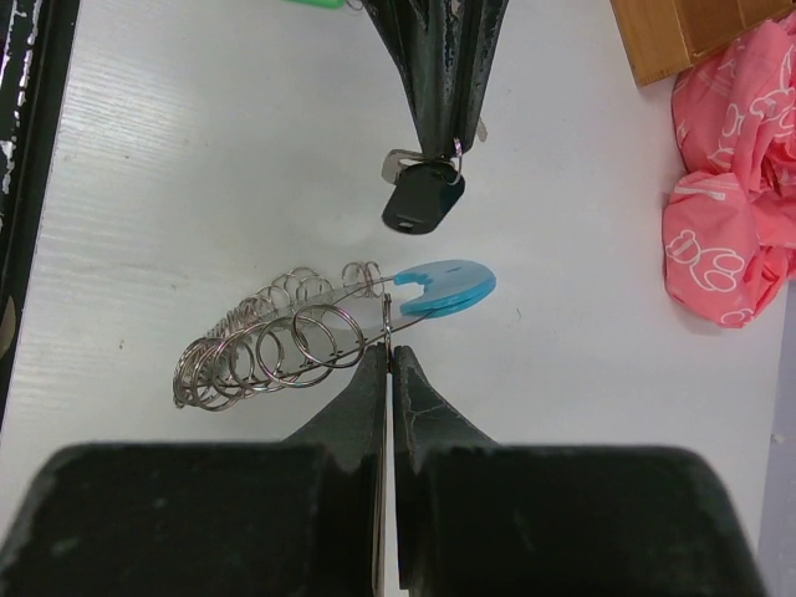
Along where the gripper points, the separation between its tips and the pink bag located at <730, 212> is 0.22 meters.
Laterally, the pink bag located at <730, 212> lies away from the gripper tips by 0.28 meters to the right.
